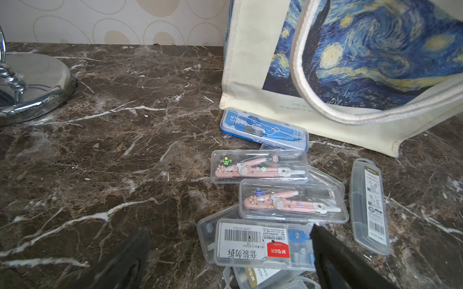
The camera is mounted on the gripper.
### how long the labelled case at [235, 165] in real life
0.138 m.

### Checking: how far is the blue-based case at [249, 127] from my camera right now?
0.283 m.

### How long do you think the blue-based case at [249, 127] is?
0.156 m.

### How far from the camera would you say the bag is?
0.208 m.

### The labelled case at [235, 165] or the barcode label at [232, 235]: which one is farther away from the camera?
The labelled case.

